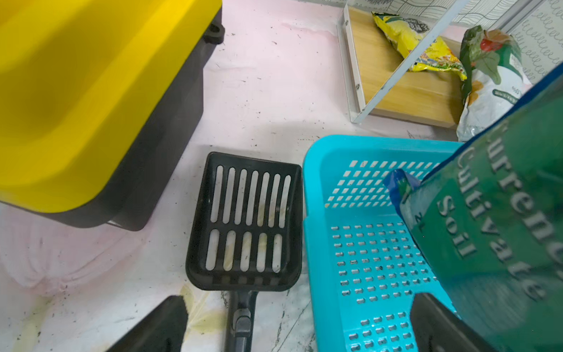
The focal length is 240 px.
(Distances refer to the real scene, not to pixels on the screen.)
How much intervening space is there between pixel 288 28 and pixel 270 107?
16.0cm

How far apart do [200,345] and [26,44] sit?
0.211 metres

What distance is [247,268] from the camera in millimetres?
236

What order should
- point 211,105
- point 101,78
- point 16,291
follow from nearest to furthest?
point 101,78
point 16,291
point 211,105

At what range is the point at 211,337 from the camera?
0.209 metres

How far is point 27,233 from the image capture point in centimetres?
21.1

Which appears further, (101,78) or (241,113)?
(241,113)

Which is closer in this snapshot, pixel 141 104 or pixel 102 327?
pixel 141 104

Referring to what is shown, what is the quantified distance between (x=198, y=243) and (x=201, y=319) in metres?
0.060

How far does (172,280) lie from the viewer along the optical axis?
219 millimetres

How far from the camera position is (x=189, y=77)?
0.546ft

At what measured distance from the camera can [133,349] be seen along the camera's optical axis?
71 millimetres

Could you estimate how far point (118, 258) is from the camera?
0.713 feet

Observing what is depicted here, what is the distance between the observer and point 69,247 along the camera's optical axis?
0.699ft

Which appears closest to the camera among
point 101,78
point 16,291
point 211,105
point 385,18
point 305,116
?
point 101,78

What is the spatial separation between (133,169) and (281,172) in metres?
0.147

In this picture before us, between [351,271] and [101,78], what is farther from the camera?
[351,271]

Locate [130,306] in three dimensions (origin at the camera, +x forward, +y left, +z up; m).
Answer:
(0.206, 0.122, -0.099)

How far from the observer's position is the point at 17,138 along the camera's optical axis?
0.290 feet

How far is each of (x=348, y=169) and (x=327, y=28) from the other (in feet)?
1.021

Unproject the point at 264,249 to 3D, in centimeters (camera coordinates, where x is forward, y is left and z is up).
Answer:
(24.5, 1.6, -6.9)

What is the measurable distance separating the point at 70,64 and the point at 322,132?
10.35 inches

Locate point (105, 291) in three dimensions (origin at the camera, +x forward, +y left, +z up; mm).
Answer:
(207, 142, -87)
